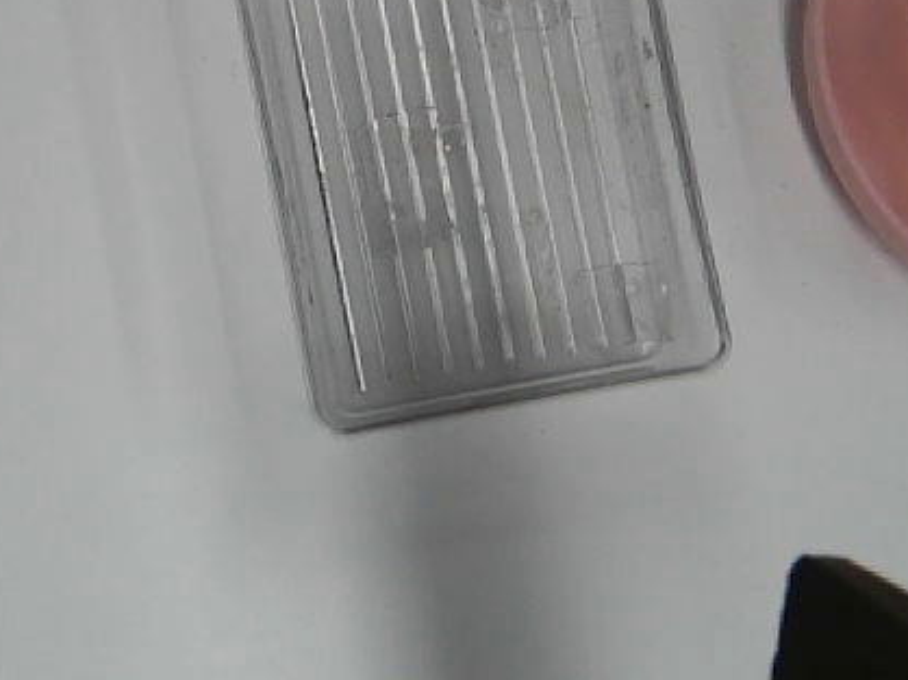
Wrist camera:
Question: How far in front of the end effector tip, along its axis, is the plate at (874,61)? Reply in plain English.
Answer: About 0.293 m along the axis.

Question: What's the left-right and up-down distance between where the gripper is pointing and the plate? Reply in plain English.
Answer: Correction is 0.192 m right and 0.034 m up.

